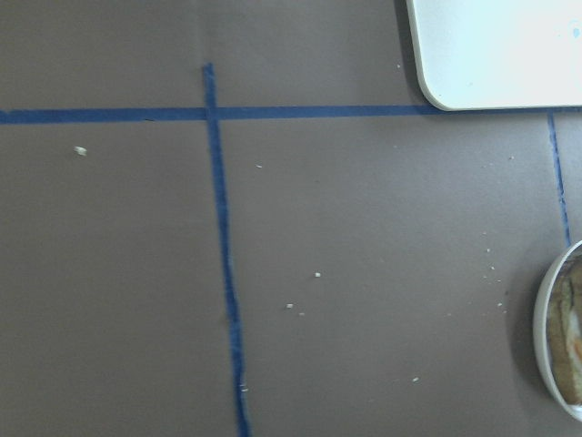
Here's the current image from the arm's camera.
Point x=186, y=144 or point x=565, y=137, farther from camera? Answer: point x=565, y=137
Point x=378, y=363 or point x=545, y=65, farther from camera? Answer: point x=545, y=65
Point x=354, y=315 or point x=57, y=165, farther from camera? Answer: point x=354, y=315
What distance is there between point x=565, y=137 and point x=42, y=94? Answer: ~54.0 cm
